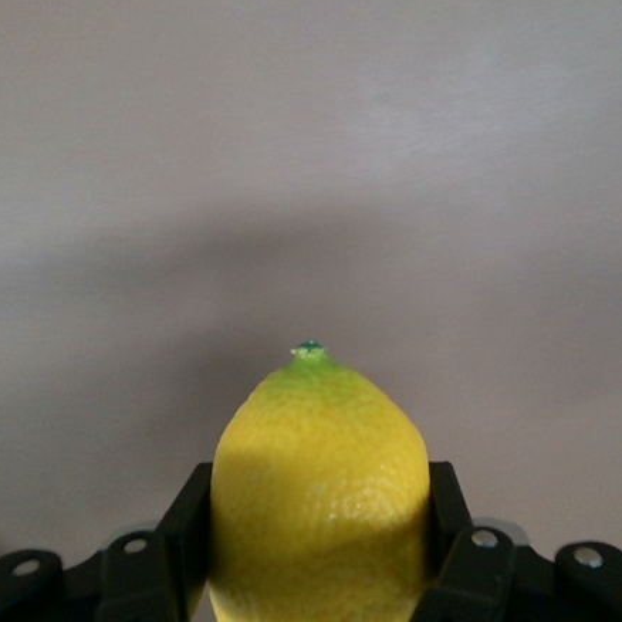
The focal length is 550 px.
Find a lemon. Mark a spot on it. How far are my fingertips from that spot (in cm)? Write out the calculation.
Where the fingertips would meet: at (325, 483), depth ~ 16.4 cm
Lemon: at (321, 487), depth ~ 11.6 cm
Forward = object depth - fingertip depth = 11.6 - 16.4 = -4.8 cm
Right of the fingertips ~ 0.2 cm
Down from the fingertips ~ -1.7 cm
Distance = sqrt(forward**2 + right**2 + down**2) = sqrt((-4.8)**2 + 0.2**2 + (-1.7)**2) = 5.1 cm
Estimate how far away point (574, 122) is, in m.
0.277
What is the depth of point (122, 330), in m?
0.293
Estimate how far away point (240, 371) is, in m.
0.299
